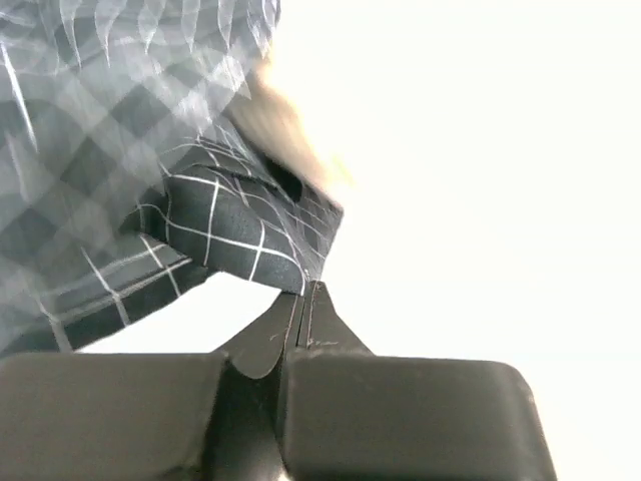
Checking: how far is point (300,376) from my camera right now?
roughly 33 millimeters
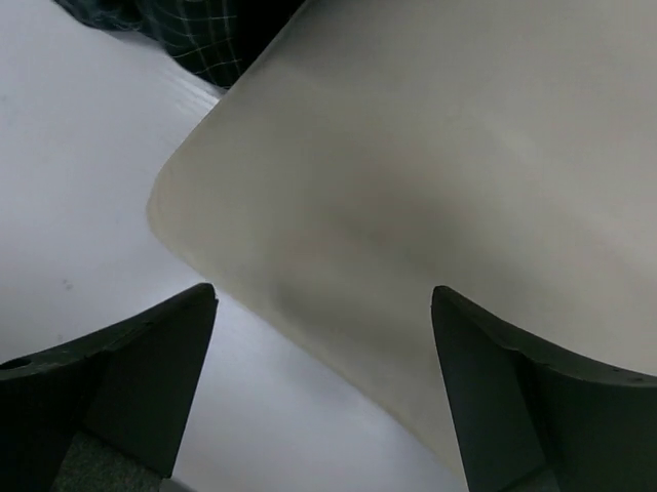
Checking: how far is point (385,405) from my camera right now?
roughly 277 millimeters
